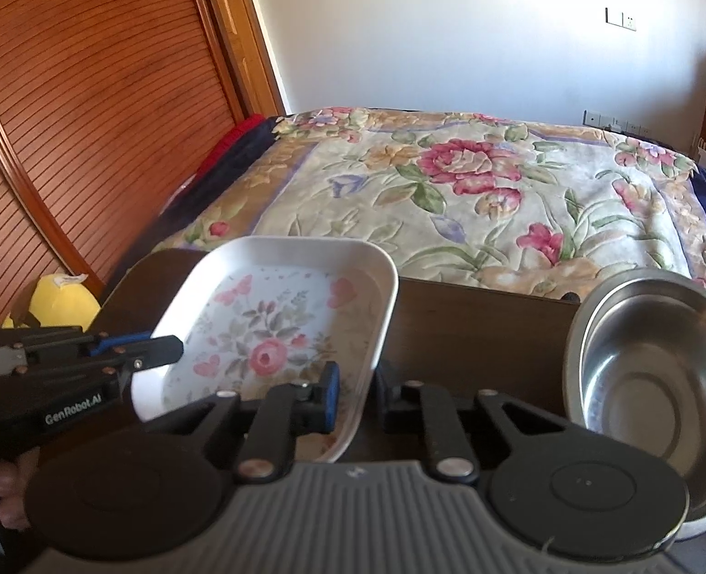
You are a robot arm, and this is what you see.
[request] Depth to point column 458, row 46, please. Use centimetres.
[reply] roughly 128.8 centimetres
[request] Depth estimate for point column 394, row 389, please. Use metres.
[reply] roughly 0.103 metres
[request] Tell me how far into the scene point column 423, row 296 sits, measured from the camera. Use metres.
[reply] roughly 0.192 metres
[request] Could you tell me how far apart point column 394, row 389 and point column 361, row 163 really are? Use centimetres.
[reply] roughly 81.1 centimetres
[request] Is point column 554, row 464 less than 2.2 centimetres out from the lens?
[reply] no
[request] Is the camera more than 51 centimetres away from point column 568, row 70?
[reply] yes
